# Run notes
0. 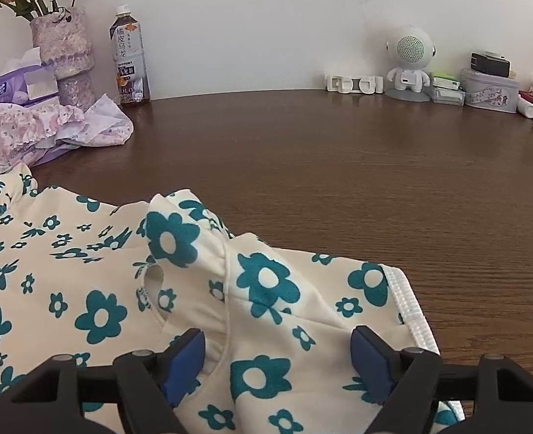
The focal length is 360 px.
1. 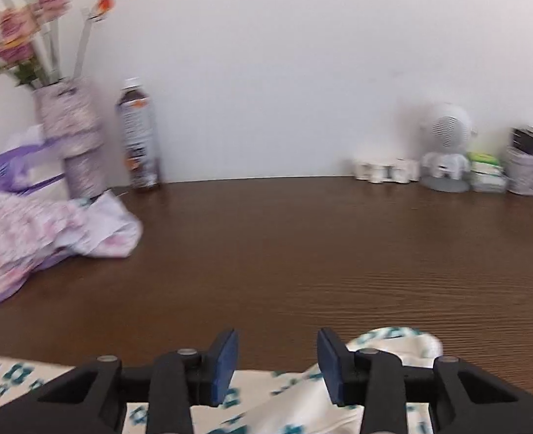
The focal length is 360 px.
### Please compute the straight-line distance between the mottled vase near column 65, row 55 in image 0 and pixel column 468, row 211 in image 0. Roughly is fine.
0.74 meters.

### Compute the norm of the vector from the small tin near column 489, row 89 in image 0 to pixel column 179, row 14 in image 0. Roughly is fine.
0.60 meters.

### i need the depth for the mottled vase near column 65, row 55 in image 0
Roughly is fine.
0.61 meters.

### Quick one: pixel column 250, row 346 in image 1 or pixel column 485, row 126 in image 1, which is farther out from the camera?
Pixel column 485, row 126 in image 1.

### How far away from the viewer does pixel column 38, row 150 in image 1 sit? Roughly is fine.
0.54 meters.

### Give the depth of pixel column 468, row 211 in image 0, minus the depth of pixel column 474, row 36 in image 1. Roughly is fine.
-0.22 meters.

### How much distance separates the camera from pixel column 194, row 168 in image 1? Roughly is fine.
0.70 meters.

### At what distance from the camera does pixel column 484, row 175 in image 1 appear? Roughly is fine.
0.50 meters.

